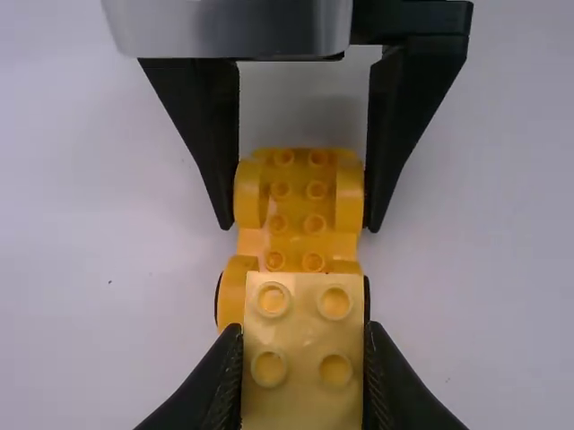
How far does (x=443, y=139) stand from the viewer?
0.18 metres

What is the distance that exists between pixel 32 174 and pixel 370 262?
20.9cm

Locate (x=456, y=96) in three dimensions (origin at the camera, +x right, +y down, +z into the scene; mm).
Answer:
(89, -67, 190)

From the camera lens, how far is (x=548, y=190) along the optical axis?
0.17 metres

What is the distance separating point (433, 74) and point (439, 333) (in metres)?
0.10

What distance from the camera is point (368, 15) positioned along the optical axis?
104 mm

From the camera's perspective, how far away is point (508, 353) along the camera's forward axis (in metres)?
0.14

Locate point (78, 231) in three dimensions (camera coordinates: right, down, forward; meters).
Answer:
(-0.121, 0.007, 0.195)

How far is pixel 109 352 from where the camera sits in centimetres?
16.8

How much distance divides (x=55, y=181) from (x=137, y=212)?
0.06 metres

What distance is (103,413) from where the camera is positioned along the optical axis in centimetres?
15.9

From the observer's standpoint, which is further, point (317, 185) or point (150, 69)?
point (317, 185)

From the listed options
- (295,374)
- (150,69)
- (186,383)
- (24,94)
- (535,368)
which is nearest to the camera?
(186,383)

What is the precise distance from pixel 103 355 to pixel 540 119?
0.25 metres

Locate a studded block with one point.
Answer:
[303,352]

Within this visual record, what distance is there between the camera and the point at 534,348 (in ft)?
0.47

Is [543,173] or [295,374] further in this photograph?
[543,173]

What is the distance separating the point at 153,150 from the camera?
0.678 feet
